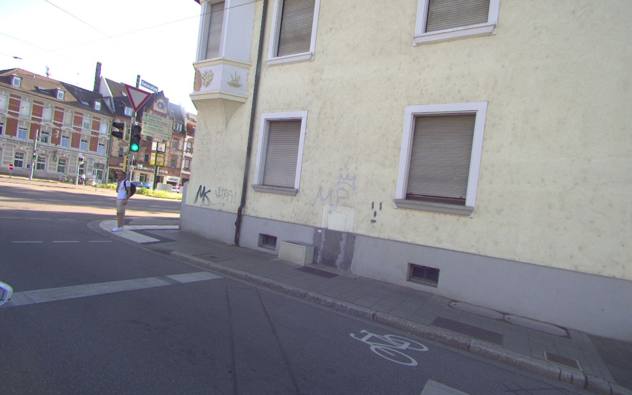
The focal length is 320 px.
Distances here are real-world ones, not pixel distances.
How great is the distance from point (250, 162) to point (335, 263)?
371 cm

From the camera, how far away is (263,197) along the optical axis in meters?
8.73

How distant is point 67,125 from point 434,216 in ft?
197

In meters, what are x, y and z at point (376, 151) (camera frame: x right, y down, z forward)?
(1.28, -1.16, 7.10)

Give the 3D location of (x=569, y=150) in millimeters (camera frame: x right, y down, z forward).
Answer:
(4180, -897, 5392)

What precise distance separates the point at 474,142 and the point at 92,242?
8.63 metres

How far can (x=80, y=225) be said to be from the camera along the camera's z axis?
32.3ft

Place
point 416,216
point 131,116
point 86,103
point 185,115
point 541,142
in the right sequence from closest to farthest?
point 541,142, point 416,216, point 86,103, point 131,116, point 185,115

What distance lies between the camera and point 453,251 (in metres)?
6.21

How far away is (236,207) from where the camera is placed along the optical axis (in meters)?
9.25

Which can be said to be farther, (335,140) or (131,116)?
(131,116)

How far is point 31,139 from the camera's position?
45.8 metres

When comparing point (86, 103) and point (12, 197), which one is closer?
point (12, 197)

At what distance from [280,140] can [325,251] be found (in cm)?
319

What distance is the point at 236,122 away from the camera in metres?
9.39

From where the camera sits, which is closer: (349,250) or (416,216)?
(416,216)

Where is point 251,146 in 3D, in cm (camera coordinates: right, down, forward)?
(-182, -159, 896)

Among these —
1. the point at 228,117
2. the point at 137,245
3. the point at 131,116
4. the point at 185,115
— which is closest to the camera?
the point at 137,245

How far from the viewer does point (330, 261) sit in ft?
24.6

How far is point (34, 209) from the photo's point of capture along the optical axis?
39.4 ft

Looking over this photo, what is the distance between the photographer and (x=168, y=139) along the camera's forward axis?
1108cm

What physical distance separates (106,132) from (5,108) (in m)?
12.6

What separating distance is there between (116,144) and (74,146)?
6260 millimetres
